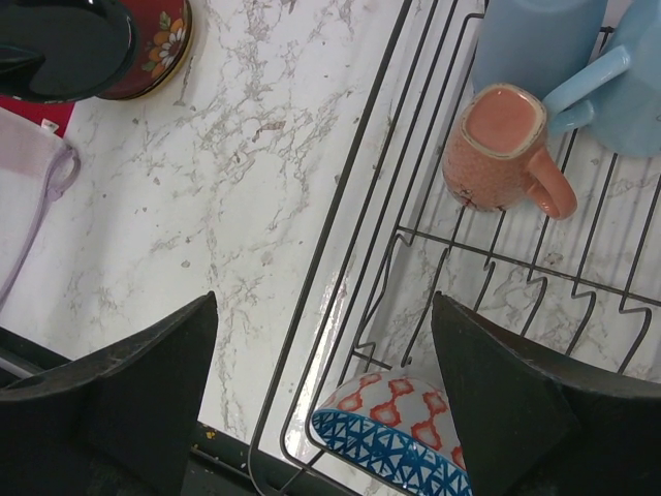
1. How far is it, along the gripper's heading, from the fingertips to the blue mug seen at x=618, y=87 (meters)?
0.139 m
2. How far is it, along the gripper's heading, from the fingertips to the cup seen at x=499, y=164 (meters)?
0.107 m
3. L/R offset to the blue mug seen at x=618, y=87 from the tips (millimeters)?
right 171 mm
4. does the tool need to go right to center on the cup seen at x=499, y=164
yep
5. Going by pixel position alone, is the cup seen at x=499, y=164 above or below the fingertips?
above
